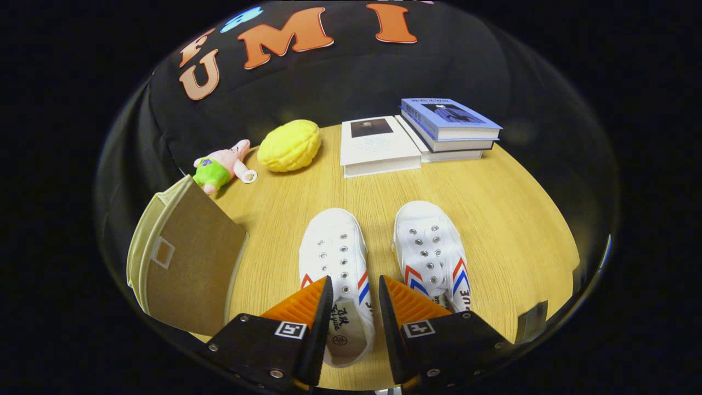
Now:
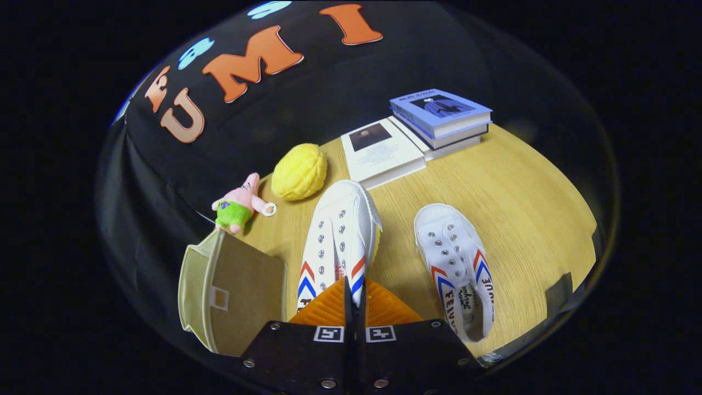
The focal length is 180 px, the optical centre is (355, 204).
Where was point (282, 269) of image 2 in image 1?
[243, 239]
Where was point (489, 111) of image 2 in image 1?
[499, 128]
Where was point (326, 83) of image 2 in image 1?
[346, 69]
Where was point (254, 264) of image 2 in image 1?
[213, 225]
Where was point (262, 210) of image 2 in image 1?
[242, 176]
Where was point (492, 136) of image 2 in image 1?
[493, 155]
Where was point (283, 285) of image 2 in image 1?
[239, 256]
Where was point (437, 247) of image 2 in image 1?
[416, 246]
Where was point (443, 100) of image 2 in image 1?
[456, 109]
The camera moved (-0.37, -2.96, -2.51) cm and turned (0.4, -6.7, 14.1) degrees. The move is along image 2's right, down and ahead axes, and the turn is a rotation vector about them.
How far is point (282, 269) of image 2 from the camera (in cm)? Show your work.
Same point in image 1: (243, 239)
Lens distortion: too large to triangulate
Depth ≈ 32.5 cm
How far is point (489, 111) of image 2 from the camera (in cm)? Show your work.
Same point in image 1: (499, 128)
Lens distortion: too large to triangulate
Depth ≈ 25.3 cm
